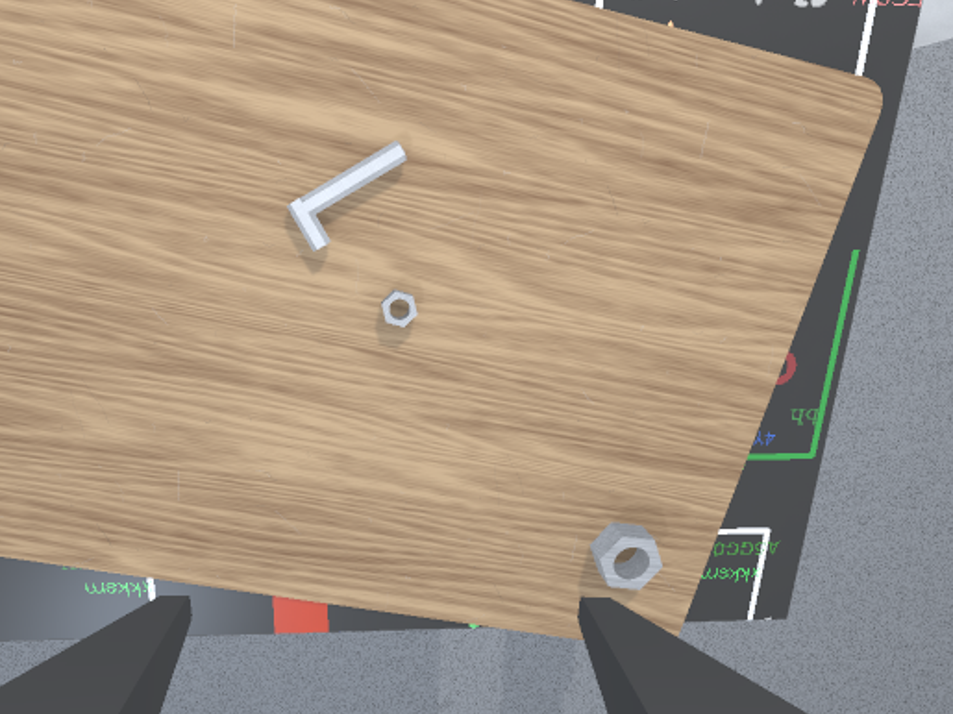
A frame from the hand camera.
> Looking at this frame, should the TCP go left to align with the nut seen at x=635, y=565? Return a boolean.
false
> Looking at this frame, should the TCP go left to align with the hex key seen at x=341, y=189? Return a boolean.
true
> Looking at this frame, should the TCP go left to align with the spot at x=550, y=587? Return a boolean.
false
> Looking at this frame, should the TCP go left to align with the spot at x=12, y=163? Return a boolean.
true
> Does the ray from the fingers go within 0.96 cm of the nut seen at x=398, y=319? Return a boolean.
false
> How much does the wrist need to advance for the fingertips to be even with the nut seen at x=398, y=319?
Approximately 0.25 m.
